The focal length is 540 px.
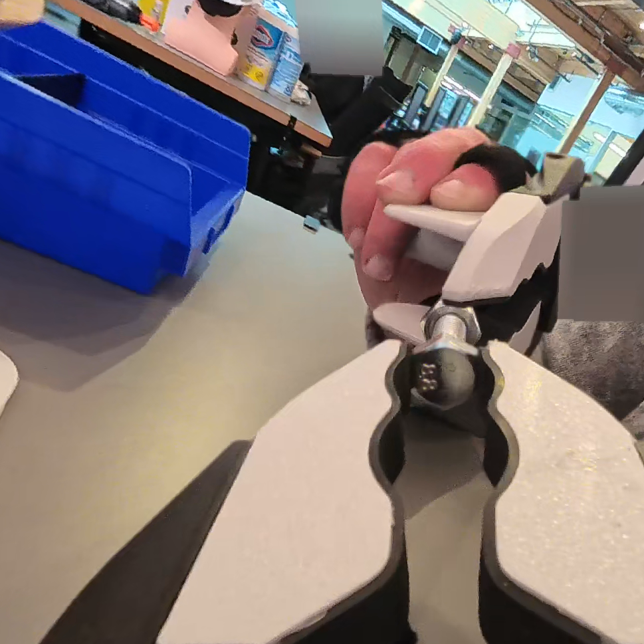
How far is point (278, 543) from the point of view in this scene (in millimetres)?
74

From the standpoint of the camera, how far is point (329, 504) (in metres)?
0.080

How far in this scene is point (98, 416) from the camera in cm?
30.1

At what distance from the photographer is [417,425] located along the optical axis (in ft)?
1.357

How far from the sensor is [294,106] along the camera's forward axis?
201.3 cm

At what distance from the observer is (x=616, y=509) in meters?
0.069

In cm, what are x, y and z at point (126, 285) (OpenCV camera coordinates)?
(-12.5, -1.9, 42.0)

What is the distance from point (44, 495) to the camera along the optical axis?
0.248m

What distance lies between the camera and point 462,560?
11.54 inches

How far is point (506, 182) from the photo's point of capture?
202 mm

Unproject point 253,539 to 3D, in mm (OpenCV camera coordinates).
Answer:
(-9, 31, 76)

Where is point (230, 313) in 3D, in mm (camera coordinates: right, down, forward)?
(-63, -1, 454)
